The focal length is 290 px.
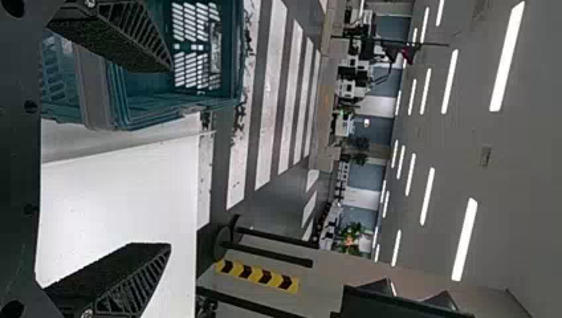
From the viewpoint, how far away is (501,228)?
299.6 cm

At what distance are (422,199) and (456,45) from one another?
3.323 meters

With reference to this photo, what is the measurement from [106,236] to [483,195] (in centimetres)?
417.1

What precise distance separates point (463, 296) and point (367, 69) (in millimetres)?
8294

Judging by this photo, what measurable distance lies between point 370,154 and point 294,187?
7.566 m

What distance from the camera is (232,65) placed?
0.534m

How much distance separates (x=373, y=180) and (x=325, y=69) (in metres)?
6.960

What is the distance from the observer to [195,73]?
56.5 cm

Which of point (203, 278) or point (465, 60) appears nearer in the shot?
point (203, 278)

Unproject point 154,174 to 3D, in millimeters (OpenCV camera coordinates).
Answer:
(-258, 34, 583)

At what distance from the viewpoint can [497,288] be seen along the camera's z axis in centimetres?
289.9

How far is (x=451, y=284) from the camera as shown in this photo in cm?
275.5

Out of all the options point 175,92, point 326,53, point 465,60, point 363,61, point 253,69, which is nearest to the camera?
point 175,92

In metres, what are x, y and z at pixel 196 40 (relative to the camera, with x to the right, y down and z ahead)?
(-0.159, -0.222, 0.540)

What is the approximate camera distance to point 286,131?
14.626 feet

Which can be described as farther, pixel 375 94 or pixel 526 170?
pixel 375 94

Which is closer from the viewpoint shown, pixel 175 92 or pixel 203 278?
pixel 175 92

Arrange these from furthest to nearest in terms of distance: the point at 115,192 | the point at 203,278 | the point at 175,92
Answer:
1. the point at 203,278
2. the point at 175,92
3. the point at 115,192

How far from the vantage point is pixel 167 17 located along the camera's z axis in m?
0.545

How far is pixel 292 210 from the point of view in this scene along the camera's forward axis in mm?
5835

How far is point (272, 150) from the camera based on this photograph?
389.3 cm

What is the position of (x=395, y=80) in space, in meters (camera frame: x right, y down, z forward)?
(4.795, -3.252, 11.997)

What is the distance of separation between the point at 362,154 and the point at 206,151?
36.012 ft
